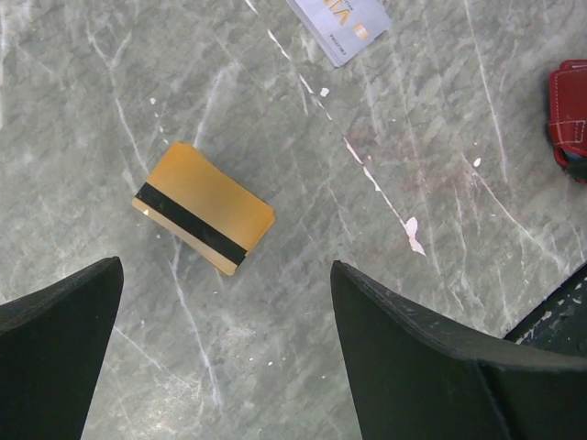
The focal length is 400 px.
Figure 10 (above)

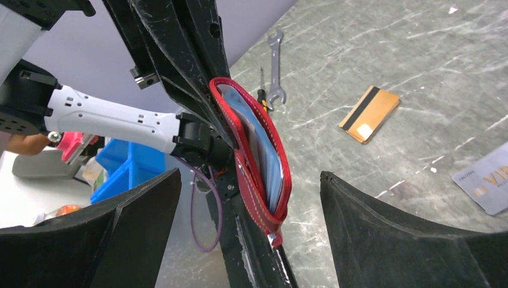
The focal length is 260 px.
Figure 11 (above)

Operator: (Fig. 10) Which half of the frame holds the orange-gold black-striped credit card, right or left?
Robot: left
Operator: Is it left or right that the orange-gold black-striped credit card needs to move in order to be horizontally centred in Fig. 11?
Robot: left
